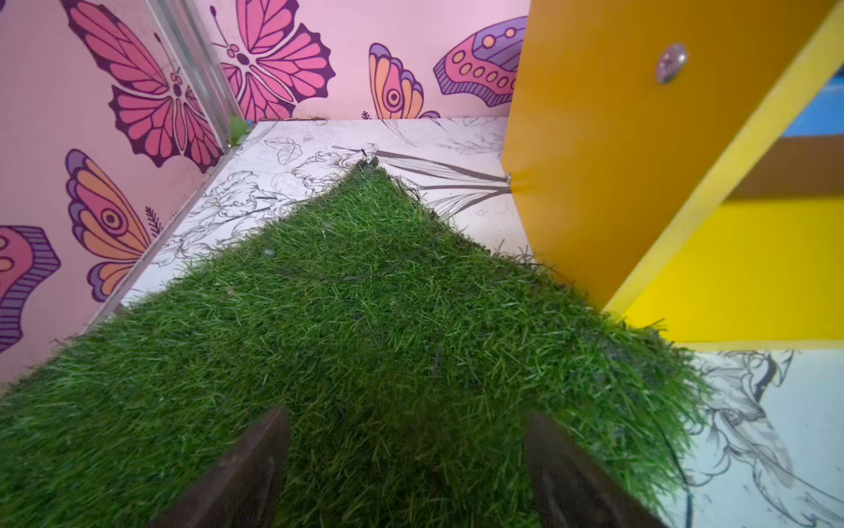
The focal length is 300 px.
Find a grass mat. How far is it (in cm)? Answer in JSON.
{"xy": [365, 297], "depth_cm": 18.7}
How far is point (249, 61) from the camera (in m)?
0.38
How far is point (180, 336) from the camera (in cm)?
17.9
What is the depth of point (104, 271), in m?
0.28
